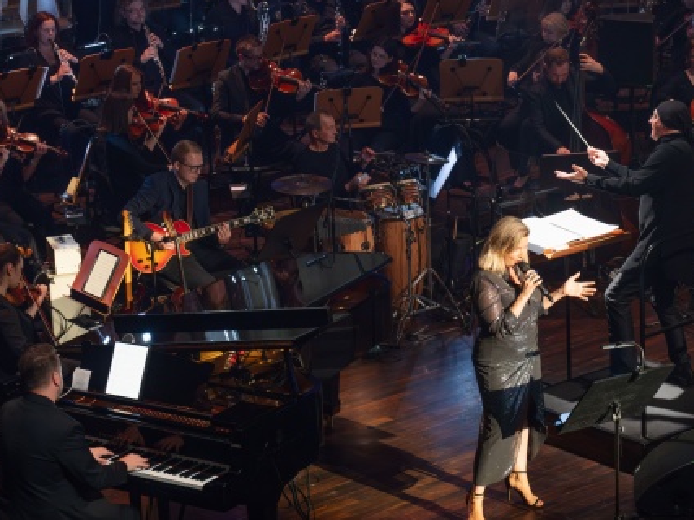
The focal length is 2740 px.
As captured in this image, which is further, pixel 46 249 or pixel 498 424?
pixel 46 249

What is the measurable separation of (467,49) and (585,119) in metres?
3.32

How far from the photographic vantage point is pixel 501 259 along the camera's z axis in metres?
12.2

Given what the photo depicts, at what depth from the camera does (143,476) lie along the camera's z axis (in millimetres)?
11201

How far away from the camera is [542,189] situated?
63.9ft

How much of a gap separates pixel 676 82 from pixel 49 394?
1138 centimetres

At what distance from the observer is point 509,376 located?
12.2 m

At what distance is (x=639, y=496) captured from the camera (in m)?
12.6

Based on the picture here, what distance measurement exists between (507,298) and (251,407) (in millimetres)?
1416

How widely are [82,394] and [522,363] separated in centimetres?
196

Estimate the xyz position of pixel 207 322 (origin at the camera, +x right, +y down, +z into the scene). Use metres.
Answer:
(-0.61, 0.27, 11.90)

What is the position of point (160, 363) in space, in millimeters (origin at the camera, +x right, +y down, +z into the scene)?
(-797, 440, 11710)

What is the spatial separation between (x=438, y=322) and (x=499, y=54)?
687 centimetres

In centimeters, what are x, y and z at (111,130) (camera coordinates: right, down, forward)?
(-165, -91, 1929)

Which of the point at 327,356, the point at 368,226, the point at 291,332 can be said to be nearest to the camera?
the point at 291,332

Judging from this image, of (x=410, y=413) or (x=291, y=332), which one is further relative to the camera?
(x=410, y=413)

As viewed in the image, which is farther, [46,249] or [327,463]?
[46,249]

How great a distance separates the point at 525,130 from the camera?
21294 millimetres

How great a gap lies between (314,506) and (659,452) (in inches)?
66.2

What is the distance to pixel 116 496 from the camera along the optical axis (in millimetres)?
13690

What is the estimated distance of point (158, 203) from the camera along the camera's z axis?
1731 centimetres

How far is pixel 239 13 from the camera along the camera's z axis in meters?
24.3

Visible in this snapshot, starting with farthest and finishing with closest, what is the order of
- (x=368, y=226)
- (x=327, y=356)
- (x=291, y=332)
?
(x=368, y=226) → (x=327, y=356) → (x=291, y=332)
